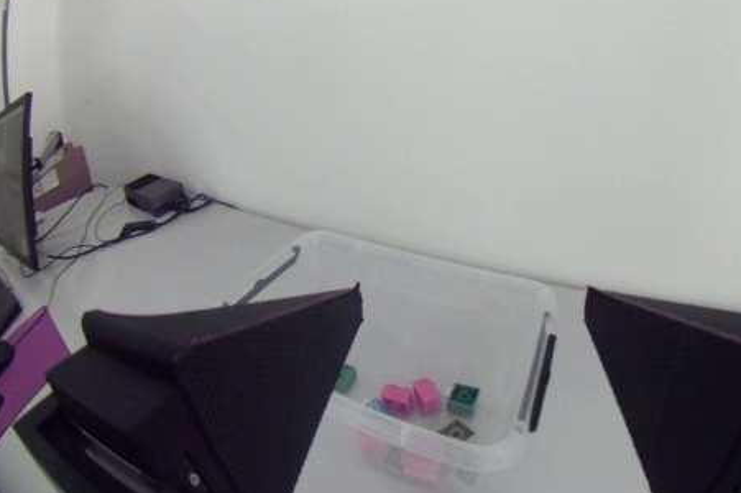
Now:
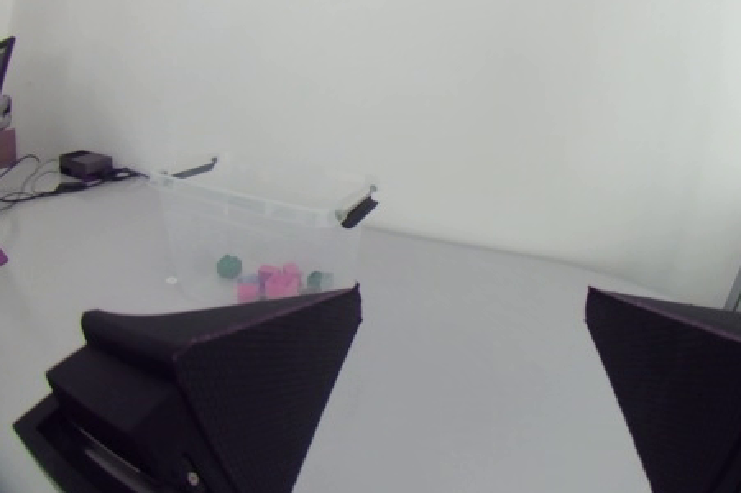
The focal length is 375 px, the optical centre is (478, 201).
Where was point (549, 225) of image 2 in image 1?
[725, 272]
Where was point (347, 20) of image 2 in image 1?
[461, 7]
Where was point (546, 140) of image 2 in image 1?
[735, 173]
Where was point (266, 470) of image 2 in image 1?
on the gripper
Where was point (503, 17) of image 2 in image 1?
[685, 3]
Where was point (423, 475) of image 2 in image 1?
out of view
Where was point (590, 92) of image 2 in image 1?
out of view
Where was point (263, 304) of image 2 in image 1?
on the gripper
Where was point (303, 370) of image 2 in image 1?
on the gripper
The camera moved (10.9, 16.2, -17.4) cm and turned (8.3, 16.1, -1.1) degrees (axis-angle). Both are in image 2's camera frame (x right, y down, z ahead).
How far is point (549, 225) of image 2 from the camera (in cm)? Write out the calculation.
Same point in image 1: (725, 272)
Lens distortion: too large to triangulate
Depth by eye: about 78.6 cm
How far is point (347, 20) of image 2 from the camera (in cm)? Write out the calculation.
Same point in image 1: (461, 7)
Lens distortion: too large to triangulate
Depth by eye: about 66.9 cm
